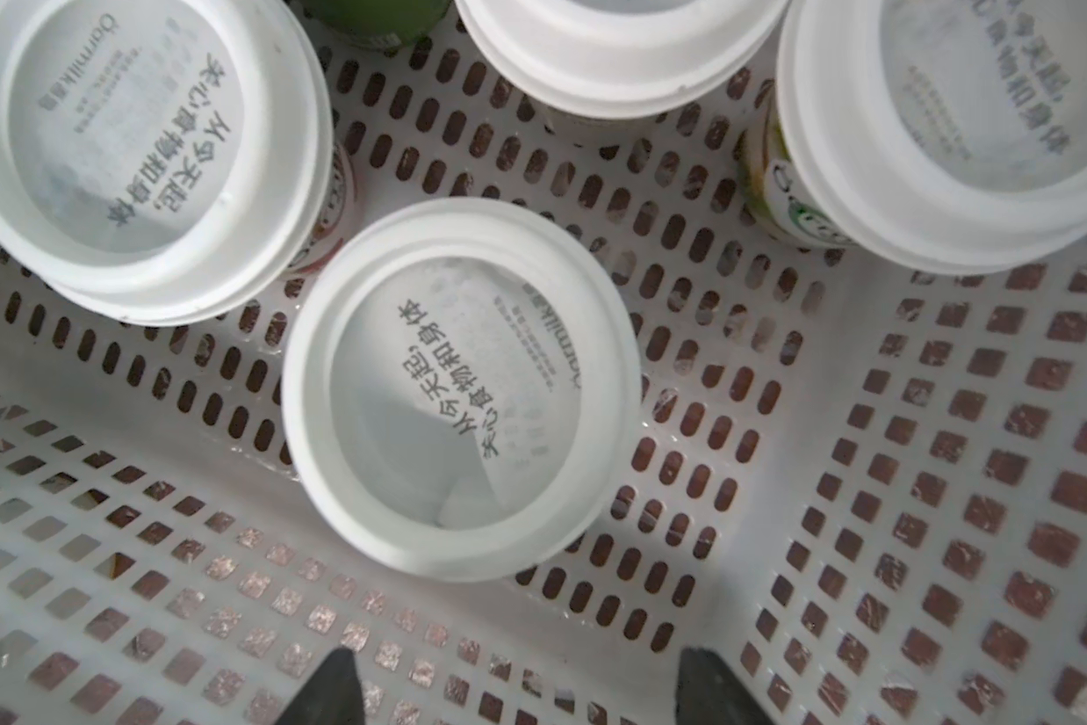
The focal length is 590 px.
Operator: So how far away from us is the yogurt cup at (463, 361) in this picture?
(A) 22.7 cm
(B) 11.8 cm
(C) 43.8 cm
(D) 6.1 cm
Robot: (B) 11.8 cm
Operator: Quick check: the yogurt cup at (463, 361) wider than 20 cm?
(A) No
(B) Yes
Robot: (A) No
